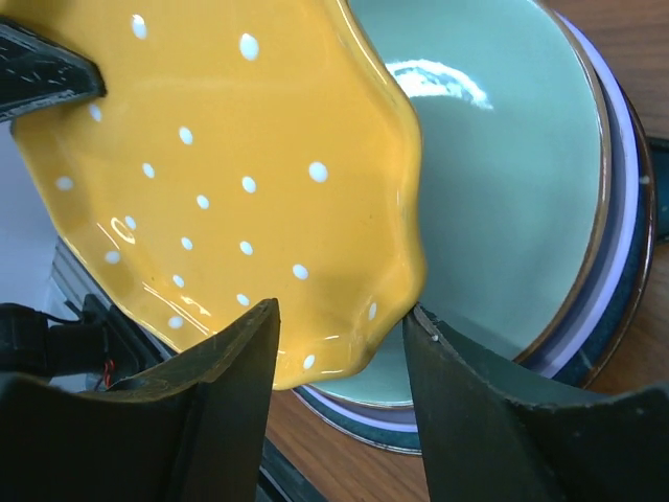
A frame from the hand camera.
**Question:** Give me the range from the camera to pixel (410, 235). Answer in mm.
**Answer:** 123 millimetres.

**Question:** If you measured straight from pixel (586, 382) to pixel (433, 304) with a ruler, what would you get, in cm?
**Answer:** 6.3 centimetres.

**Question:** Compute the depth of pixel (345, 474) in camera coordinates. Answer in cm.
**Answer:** 28.0 centimetres.

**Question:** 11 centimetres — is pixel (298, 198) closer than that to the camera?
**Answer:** No.

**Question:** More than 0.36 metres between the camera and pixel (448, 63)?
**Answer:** No.

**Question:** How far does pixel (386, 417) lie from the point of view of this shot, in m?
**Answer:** 0.181 metres.

